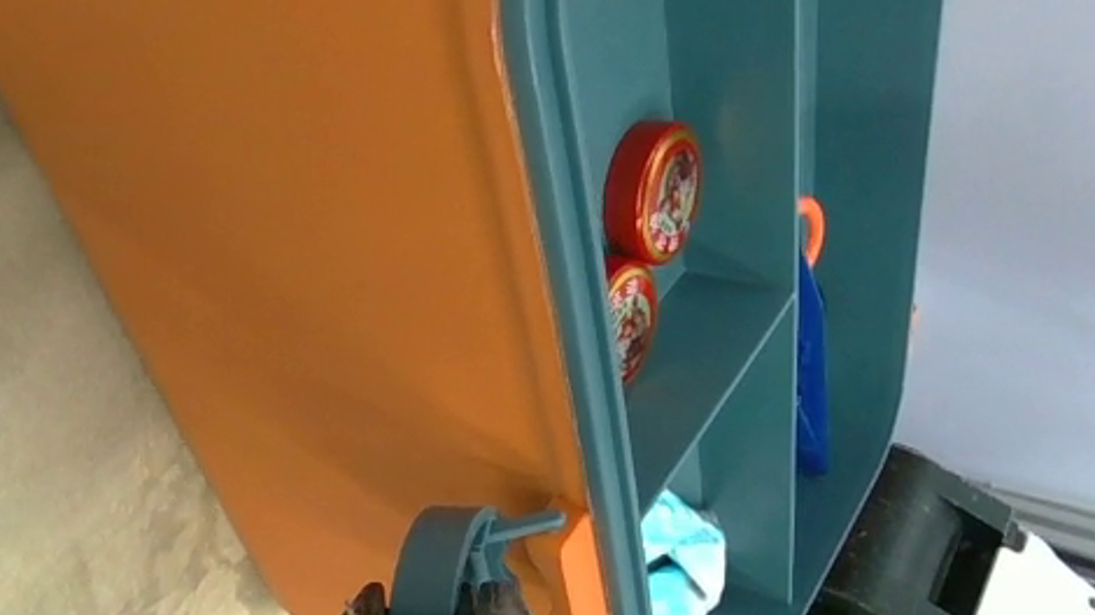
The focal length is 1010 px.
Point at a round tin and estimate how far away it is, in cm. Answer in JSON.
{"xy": [660, 166], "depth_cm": 19.2}
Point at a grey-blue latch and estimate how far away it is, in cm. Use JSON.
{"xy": [460, 539], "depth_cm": 13.7}
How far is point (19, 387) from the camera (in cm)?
20.7
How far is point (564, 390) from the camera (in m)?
0.14
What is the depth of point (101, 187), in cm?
17.8
